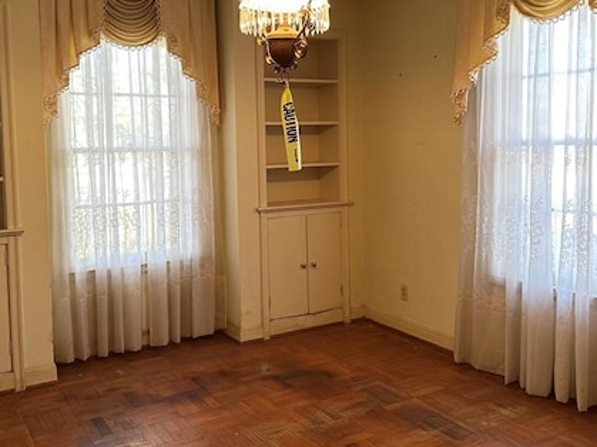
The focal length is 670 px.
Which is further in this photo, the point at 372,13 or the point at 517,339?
the point at 372,13

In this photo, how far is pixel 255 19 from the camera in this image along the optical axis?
7.98 feet

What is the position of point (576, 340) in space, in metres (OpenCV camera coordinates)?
(1.42, 0.60, 3.50)

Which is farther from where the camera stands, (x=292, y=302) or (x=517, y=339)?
(x=292, y=302)

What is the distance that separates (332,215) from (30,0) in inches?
100

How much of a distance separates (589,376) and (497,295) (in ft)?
2.24

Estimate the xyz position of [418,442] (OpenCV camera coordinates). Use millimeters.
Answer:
(561, 1026, 3231)

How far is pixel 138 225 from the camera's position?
176 inches

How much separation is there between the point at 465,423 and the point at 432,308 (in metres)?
1.30

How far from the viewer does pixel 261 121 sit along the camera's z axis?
15.2 feet

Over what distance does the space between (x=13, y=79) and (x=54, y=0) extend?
0.60m

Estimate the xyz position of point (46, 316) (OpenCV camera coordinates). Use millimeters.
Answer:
(-1507, 556, 3976)

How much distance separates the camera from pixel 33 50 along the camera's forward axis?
3.79 m

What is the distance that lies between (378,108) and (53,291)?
2.61m

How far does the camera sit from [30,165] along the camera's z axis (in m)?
3.83

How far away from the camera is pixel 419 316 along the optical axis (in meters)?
4.77

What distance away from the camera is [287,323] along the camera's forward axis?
493 cm

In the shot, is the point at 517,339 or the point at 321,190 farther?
the point at 321,190

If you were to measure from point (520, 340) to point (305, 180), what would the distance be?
6.88ft

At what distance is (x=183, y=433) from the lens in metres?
3.33

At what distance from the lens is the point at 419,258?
473 cm
